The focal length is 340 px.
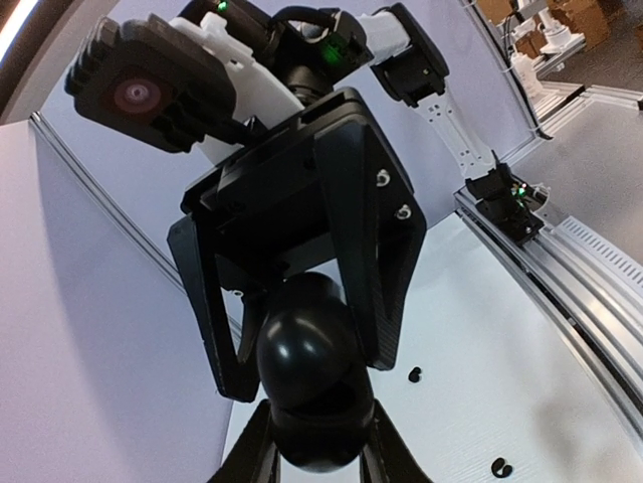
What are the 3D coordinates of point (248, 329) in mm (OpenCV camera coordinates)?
(-31, 42, 148)

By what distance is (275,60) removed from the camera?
7.92 inches

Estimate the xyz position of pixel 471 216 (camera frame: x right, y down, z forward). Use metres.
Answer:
(0.350, -0.044, 0.733)

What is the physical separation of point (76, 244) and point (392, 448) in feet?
2.746

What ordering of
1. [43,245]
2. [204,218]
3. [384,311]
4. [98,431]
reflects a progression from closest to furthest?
[384,311] < [204,218] < [98,431] < [43,245]

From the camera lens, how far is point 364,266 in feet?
0.329

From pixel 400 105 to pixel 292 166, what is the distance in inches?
27.60

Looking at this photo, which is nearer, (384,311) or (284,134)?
(384,311)

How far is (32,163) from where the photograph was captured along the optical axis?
63.9cm

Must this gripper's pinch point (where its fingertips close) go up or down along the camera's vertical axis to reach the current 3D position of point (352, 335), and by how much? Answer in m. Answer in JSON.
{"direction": "up", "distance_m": 0.027}

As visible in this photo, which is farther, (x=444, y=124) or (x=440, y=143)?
(x=440, y=143)

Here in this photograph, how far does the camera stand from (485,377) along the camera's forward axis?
1.385ft

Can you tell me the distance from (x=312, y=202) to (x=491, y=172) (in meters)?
0.514

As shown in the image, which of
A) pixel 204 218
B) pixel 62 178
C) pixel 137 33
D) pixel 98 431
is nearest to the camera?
pixel 137 33

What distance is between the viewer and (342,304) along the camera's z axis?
0.100 meters

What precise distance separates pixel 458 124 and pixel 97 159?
0.865 metres

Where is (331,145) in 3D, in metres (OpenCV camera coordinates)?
(0.004, -0.031, 0.115)

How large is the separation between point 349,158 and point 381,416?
79mm

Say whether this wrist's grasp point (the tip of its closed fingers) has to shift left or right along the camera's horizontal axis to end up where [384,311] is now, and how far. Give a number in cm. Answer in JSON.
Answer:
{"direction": "right", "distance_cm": 2.0}

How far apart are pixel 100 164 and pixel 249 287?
0.863m

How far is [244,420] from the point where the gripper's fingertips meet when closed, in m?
0.738

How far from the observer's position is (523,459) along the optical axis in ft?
0.966

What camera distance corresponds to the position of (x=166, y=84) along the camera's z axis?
0.090 m

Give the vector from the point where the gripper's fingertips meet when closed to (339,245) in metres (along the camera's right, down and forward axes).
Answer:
(0.006, -0.050, 0.013)

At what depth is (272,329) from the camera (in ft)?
0.267

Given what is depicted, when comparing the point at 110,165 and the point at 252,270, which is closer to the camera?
the point at 252,270

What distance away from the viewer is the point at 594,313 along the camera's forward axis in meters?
0.360
